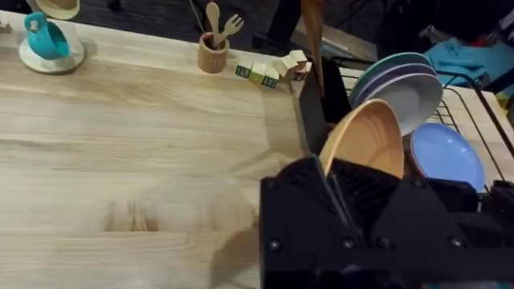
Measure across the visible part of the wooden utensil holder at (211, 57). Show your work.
Real span: about 5.8 cm
Opposite edges: (198, 51), (227, 54)
Span in the image = sqrt((227 - 198)^2 + (54 - 51)^2) = 29 px
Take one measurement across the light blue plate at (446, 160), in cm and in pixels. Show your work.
Real span: about 16.6 cm
Opposite edges: (411, 143), (481, 164)
Span in the image = sqrt((481 - 411)^2 + (164 - 143)^2) = 73 px
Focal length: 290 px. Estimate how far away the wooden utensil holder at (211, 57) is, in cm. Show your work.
Depth = focal length * real span / span in the image = 290 * 5.8 / 29 = 58.0 cm
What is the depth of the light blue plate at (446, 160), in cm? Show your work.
Depth = focal length * real span / span in the image = 290 * 16.6 / 73 = 65.9 cm
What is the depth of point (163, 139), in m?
0.52
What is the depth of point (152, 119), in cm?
53.1
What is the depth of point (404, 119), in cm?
62.4
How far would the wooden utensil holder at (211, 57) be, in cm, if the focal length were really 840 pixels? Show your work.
Depth = focal length * real span / span in the image = 840 * 5.8 / 29 = 168.0 cm
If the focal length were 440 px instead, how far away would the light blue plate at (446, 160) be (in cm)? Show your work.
Depth = focal length * real span / span in the image = 440 * 16.6 / 73 = 100.1 cm
